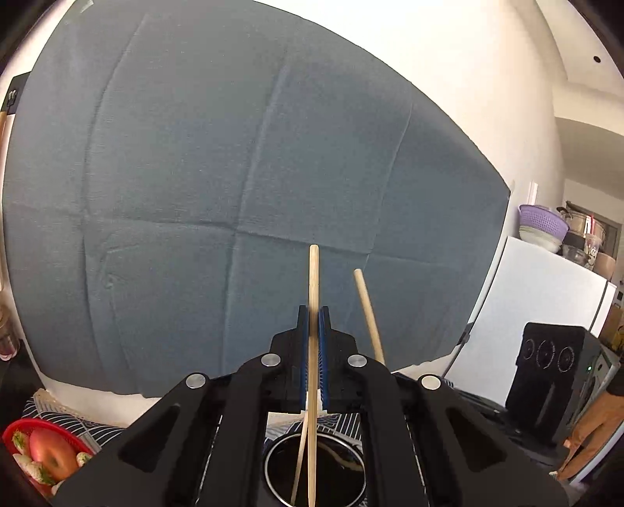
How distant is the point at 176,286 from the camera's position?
0.253 metres

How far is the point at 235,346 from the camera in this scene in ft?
1.041

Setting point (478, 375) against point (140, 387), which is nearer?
point (140, 387)

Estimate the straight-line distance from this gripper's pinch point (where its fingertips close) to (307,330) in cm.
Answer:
3.4

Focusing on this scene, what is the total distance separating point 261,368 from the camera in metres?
0.074

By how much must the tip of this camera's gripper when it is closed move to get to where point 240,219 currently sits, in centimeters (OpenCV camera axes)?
(-8.0, -7.4, 13.3)

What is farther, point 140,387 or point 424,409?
point 140,387

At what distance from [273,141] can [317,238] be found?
0.136 metres

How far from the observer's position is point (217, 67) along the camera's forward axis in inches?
7.50

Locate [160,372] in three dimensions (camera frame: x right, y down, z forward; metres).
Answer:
(-0.228, 0.179, 0.278)

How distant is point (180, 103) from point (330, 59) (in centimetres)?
19.4

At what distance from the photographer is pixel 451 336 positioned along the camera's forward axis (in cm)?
65.4

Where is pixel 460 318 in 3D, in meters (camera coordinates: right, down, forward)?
(0.480, 0.206, 0.643)

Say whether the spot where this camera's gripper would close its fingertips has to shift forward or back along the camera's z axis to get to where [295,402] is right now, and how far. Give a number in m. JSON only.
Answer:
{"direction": "back", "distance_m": 0.066}

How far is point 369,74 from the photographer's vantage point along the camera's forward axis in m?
0.264

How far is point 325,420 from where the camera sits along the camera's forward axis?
37.0 cm

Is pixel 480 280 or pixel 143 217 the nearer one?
pixel 143 217

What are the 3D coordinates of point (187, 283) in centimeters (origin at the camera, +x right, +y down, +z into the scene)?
(-14.8, 3.5, 25.8)

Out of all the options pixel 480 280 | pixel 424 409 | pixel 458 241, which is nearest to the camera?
pixel 424 409

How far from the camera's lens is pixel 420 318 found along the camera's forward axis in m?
0.507

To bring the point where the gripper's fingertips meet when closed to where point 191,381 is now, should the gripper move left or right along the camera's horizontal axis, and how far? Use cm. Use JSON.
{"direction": "left", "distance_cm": 3.9}

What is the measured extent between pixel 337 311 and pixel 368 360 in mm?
304

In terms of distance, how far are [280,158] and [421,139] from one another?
0.812 feet

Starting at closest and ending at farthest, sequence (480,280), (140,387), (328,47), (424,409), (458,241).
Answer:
(424,409), (328,47), (140,387), (458,241), (480,280)

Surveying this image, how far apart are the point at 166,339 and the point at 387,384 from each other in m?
0.307

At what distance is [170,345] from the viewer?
27.3cm

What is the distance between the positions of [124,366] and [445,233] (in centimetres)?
63.1
